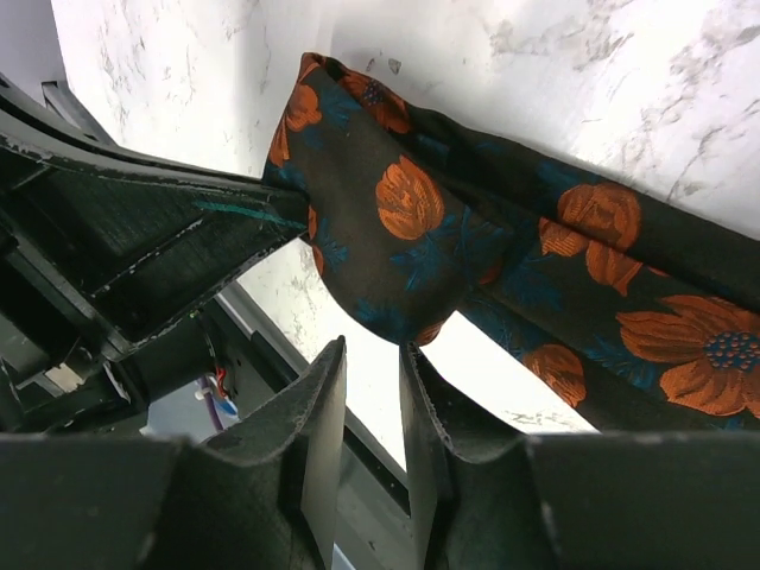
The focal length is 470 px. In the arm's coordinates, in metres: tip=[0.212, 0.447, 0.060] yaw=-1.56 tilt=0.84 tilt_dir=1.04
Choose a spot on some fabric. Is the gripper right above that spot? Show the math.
Fabric: at (621, 296)
Going straight down, the gripper lands at: (379, 346)
Offset right in the picture ~ 0.059 m
Offset up in the picture ~ 0.028 m
Picture right, in the arm's axes = (cos(yaw), sin(yaw)) = (cos(-1.56), sin(-1.56)) = (0.011, -1.000)
Picture up, in the arm's axes = (-sin(yaw), cos(yaw)) = (1.000, 0.011)
Move = offset right * picture right + offset up * picture up = 0.059 * (0.011, -1.000) + 0.028 * (1.000, 0.011) = (0.029, -0.059) m
Target = tip + move = (0.212, 0.447) + (0.029, -0.059) = (0.241, 0.388) m
Distance to move = sqrt(0.029**2 + (-0.059)**2) = 0.066 m
Lined up (within 0.02 m)? 0.066 >= 0.02, so no
